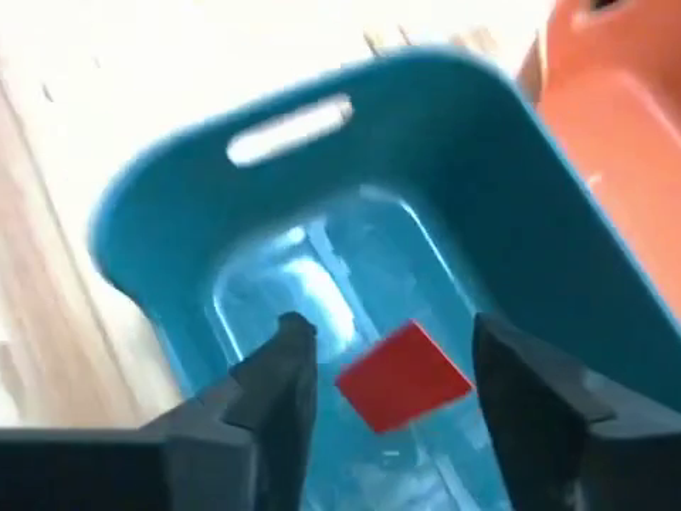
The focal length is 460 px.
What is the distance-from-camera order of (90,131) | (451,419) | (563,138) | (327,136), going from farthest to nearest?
1. (563,138)
2. (90,131)
3. (451,419)
4. (327,136)

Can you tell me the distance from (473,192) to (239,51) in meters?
0.142

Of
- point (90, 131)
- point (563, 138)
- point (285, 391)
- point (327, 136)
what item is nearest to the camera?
point (285, 391)

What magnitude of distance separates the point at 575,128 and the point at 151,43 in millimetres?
228

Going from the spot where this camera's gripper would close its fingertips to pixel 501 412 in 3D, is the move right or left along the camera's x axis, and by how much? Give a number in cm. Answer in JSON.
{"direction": "right", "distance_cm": 1.8}

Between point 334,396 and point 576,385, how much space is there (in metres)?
0.136

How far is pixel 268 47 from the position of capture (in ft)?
0.801

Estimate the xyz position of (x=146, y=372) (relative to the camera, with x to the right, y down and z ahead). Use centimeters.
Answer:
(-7.9, 4.8, 19.0)

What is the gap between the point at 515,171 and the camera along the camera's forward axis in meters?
0.169

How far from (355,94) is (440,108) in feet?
0.120

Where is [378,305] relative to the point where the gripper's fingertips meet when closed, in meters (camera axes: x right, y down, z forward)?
(0.004, 0.003, 0.099)

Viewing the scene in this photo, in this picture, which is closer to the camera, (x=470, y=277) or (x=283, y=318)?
(x=283, y=318)

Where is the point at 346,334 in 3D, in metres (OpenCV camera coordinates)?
(0.003, 0.034, 0.202)

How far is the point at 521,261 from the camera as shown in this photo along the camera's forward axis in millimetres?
185

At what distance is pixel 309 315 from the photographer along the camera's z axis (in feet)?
0.664

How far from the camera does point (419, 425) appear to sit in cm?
19.6

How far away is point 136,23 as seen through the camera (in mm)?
238

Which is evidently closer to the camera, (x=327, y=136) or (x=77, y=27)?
(x=327, y=136)

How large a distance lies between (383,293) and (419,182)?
5.4 centimetres

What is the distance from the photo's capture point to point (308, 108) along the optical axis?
5.98 inches

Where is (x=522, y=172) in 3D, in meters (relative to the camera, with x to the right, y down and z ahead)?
(0.066, -0.030, 0.166)

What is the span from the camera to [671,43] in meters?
0.238

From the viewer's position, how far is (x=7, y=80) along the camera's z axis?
0.220 m

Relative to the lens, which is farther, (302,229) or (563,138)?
(563,138)

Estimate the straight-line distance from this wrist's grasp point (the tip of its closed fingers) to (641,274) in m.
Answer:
0.089

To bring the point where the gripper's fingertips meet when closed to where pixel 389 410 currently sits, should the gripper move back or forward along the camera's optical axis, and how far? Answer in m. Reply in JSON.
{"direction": "forward", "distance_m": 0.070}
